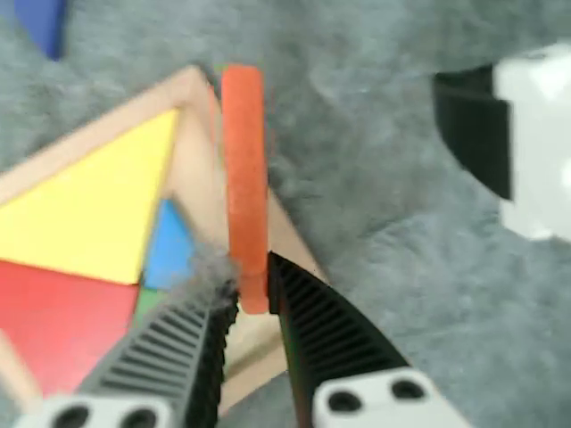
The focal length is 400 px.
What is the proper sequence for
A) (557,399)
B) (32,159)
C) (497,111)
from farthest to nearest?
(557,399), (32,159), (497,111)

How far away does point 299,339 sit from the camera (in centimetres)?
9.0

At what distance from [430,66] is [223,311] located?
0.115 m

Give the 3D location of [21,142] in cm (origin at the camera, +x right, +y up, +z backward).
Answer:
(-9.2, 2.4, -14.6)

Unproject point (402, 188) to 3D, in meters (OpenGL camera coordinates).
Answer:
(0.048, 0.008, -0.153)

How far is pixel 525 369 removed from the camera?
0.533ft

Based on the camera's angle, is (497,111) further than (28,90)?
No

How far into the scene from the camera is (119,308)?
0.475 feet

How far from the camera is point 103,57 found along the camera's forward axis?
0.147 m

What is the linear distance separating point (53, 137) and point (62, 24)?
0.041m

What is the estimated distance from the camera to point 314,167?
0.153 metres

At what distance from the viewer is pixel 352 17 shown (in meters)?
0.149

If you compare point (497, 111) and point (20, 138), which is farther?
point (20, 138)

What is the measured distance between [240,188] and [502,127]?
0.192ft

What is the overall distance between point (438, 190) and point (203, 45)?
101 millimetres

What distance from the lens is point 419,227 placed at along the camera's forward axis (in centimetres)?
14.7

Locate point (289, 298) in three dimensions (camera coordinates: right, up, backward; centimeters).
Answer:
(0.3, -2.3, -10.4)

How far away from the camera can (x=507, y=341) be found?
159 millimetres

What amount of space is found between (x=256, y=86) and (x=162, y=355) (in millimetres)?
63

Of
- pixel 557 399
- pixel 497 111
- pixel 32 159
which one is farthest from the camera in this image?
pixel 557 399

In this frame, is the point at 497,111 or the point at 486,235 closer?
the point at 497,111

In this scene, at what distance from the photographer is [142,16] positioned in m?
0.148

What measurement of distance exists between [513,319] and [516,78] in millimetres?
118
